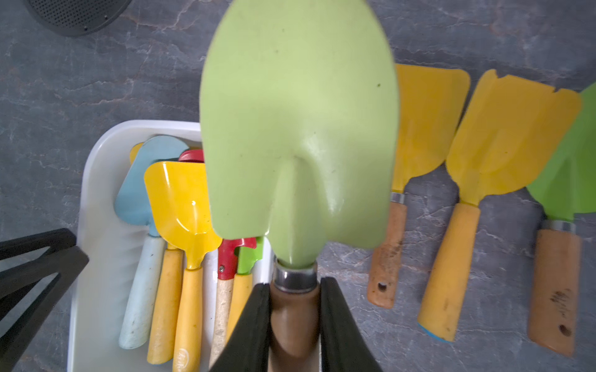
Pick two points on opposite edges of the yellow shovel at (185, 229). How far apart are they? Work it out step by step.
True size ~ 16.5 cm
Edges: (176, 161), (201, 335)
Size in the image = sqrt((201 - 176)**2 + (335 - 161)**2) = 176 px
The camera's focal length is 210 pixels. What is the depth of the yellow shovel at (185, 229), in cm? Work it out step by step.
Distance from the camera = focal length * true size / size in the image = 210 * 16.5 / 176 = 19.7 cm
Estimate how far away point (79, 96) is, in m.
0.251
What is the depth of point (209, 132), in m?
0.077
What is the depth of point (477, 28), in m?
0.188
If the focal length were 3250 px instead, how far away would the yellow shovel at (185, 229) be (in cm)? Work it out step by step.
Distance from the camera = focal length * true size / size in the image = 3250 * 16.5 / 176 = 304.7 cm
